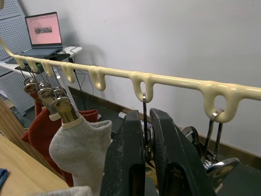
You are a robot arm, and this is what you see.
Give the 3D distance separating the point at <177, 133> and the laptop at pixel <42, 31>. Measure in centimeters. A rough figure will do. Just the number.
130

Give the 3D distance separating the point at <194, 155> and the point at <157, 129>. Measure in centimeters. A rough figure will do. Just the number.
2

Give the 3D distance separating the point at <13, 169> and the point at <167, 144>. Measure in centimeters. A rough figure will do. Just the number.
40

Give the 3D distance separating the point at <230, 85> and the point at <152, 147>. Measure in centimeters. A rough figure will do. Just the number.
5

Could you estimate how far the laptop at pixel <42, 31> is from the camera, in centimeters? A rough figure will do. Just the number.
110

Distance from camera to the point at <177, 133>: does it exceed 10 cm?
No

